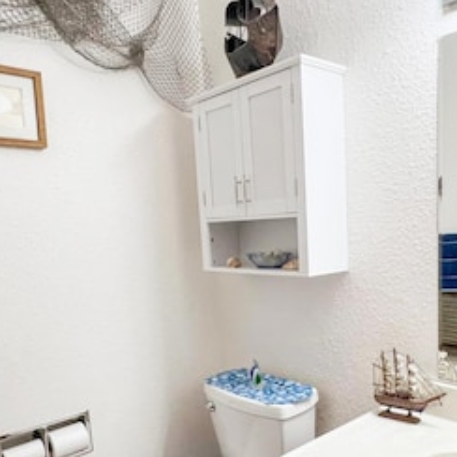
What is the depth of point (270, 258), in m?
1.74
